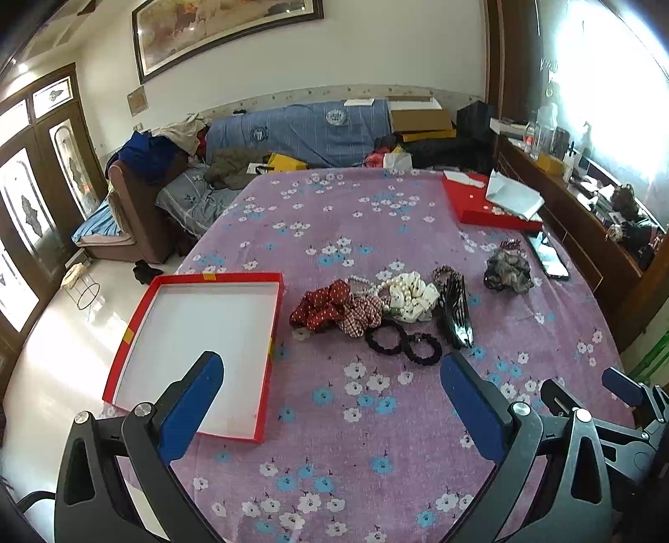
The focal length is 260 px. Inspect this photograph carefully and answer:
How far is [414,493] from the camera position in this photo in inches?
7.60

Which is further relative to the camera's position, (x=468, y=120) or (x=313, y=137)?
(x=313, y=137)

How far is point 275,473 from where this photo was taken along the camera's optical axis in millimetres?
220

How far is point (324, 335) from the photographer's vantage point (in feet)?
1.16

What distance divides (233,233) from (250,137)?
1.47 meters

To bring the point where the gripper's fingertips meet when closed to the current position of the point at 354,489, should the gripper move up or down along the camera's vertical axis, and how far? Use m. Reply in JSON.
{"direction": "down", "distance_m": 0.189}

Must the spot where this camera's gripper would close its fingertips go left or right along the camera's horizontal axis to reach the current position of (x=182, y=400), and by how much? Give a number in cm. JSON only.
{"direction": "left", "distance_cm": 5.3}

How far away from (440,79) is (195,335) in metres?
2.03

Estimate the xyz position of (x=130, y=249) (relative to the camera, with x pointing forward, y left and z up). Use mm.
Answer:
(1676, 1724, 251)

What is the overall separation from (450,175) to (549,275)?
394 millimetres

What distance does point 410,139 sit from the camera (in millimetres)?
1230

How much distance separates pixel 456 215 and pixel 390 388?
0.45 metres

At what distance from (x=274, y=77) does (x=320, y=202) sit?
1.69 meters

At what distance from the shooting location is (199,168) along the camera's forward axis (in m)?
1.71

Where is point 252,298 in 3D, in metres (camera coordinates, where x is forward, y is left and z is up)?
(0.404, 0.131, -0.032)

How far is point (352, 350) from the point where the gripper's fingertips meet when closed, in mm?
215

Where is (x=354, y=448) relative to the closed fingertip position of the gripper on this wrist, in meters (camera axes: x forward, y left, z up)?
(0.110, -0.024, -0.154)

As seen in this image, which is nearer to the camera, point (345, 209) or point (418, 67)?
point (345, 209)

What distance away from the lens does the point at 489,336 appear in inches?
12.69

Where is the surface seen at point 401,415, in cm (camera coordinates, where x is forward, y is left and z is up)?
(26.4, -8.0, -16.1)

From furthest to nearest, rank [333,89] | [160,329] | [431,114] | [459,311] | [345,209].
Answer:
[333,89], [431,114], [345,209], [160,329], [459,311]

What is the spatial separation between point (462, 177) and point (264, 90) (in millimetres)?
1802

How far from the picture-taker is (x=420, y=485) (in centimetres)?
19.9

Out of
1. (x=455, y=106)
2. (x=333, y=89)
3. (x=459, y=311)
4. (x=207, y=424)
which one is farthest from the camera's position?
(x=333, y=89)

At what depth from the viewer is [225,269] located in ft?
1.55

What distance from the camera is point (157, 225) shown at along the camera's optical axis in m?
1.58

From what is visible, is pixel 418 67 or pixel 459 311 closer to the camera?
pixel 459 311
